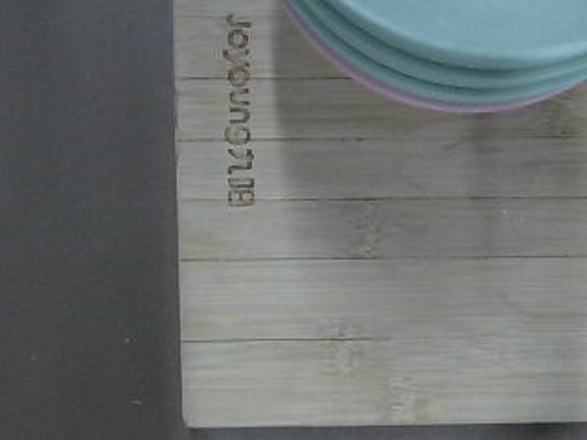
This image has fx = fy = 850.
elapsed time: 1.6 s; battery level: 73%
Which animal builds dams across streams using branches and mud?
Beavers build dams out of branches and mud.

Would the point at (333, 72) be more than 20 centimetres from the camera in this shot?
yep

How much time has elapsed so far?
1.6 seconds

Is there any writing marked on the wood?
Yes, there are dark characters marked on the wood near its left edge.

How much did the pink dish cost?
The photo can't tell me that.

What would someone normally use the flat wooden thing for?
It is normally used as a surface for cutting and chopping food.

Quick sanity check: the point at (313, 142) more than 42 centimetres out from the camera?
nope

